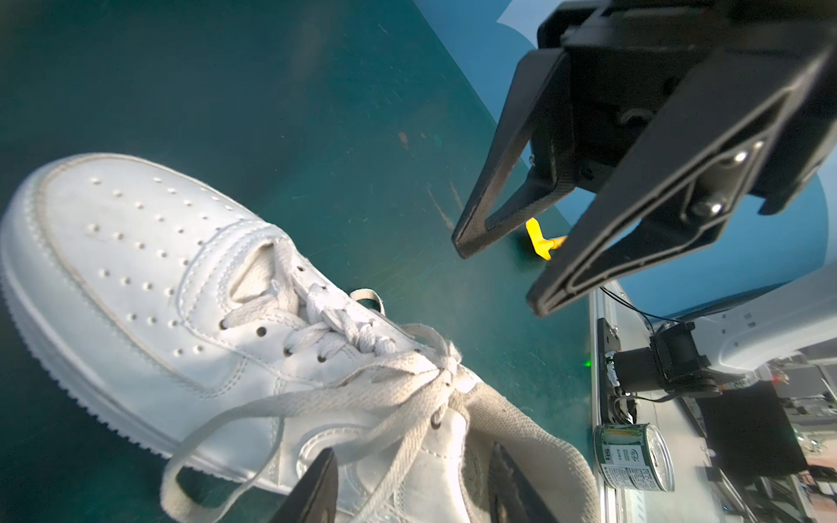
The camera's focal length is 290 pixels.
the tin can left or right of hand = right
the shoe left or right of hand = left
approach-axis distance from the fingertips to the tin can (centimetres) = 16.9
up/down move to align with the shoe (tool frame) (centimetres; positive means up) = 1.7
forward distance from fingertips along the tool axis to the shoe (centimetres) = 4.0
